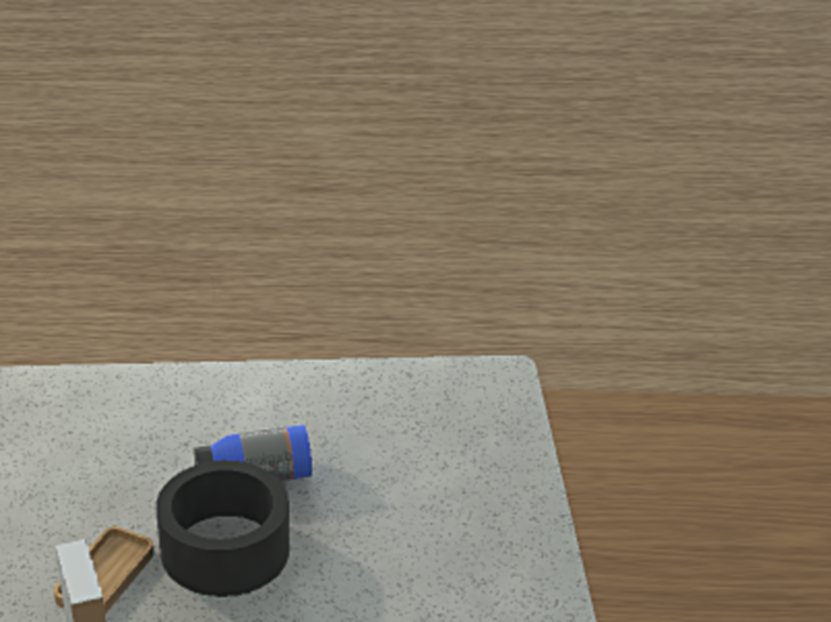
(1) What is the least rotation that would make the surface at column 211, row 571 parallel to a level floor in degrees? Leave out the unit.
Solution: 90
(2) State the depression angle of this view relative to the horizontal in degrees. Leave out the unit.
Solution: 35
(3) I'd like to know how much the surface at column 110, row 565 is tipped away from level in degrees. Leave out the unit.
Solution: 1
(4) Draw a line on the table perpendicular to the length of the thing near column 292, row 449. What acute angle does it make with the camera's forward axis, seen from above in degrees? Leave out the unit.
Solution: 15
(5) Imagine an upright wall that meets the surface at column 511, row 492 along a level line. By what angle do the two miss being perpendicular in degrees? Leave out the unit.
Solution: 0
